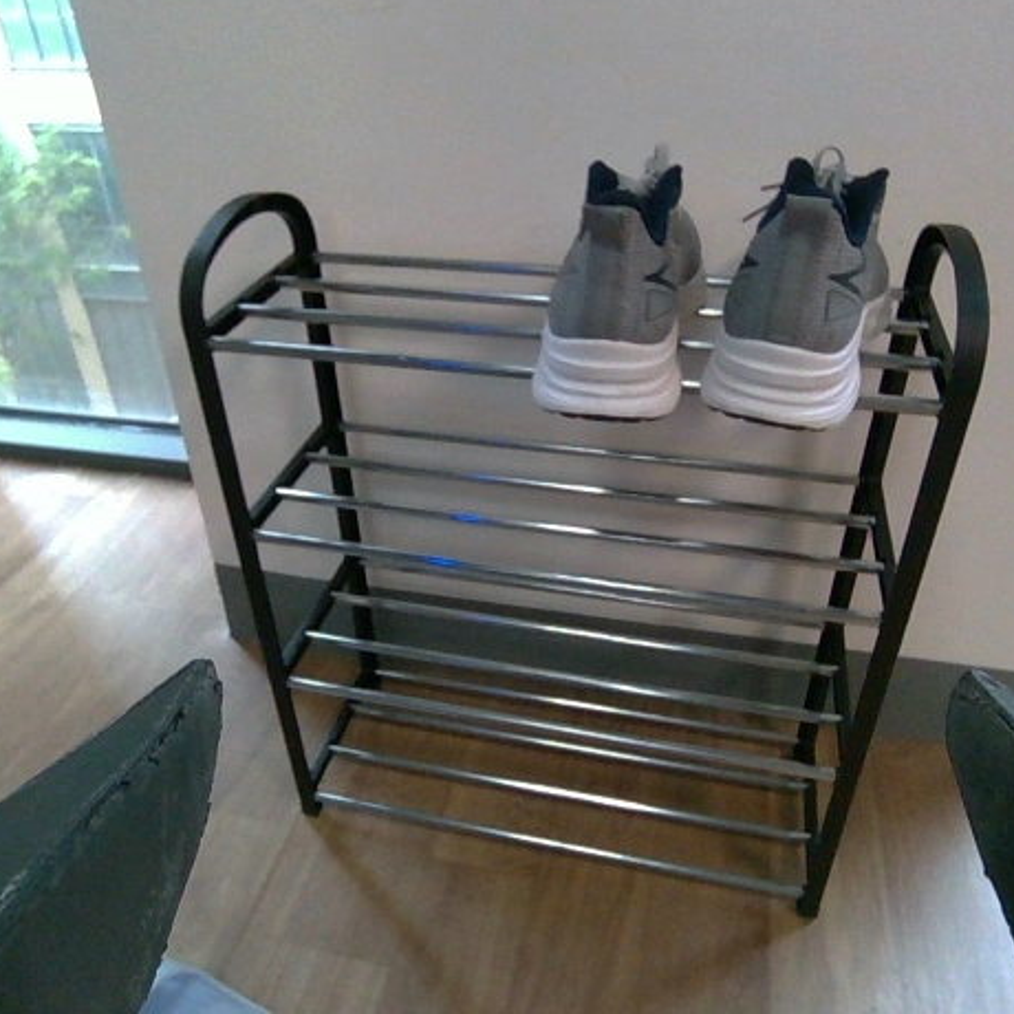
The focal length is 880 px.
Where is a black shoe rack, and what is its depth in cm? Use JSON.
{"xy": [541, 695], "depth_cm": 93.5}
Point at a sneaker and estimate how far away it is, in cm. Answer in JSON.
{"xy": [633, 270], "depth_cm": 46.9}
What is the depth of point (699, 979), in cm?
71.4
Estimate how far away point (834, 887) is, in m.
0.777
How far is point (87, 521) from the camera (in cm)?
127.6
